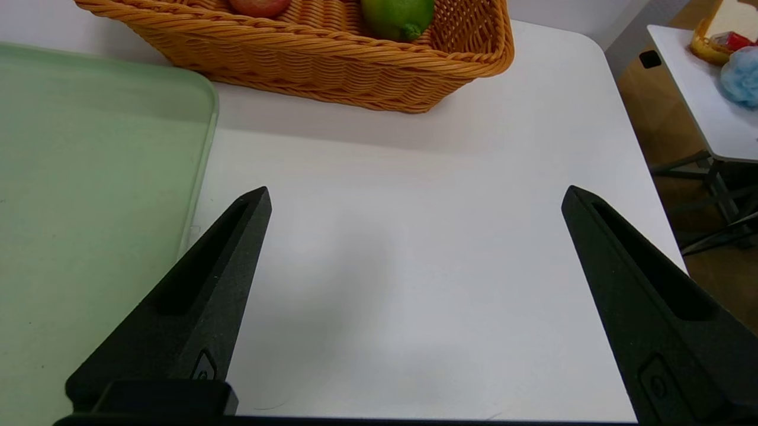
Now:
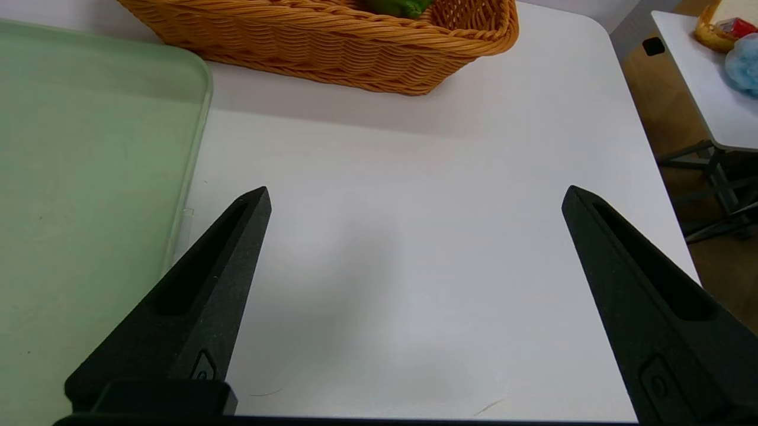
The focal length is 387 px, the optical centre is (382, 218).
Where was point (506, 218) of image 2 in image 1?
[504, 232]
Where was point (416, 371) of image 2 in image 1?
[416, 385]
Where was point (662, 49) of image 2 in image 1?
[658, 62]
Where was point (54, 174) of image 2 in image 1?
[67, 193]
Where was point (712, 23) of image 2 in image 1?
[707, 37]
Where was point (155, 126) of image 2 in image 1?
[163, 146]
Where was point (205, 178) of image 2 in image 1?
[211, 196]
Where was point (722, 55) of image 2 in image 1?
[718, 68]
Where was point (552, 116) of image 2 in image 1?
[548, 132]
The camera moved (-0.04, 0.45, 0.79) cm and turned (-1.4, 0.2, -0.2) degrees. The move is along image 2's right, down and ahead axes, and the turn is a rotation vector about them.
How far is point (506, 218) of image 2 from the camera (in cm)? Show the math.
In image 1: (504, 232)
Lens distortion: small
Corrected for the turn = (504, 232) rotated by (1.4, -0.2, 0.2) degrees = (502, 223)
Disparity in y = 223 - 218 = 5 px, too small to triangulate
Depth ≈ 30.6 cm
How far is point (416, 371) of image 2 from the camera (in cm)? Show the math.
In image 1: (416, 385)
Lens distortion: small
Corrected for the turn = (416, 385) rotated by (1.4, -0.2, 0.2) degrees = (414, 374)
Disparity in y = 374 - 371 = 3 px, too small to triangulate
Depth ≈ 23.7 cm
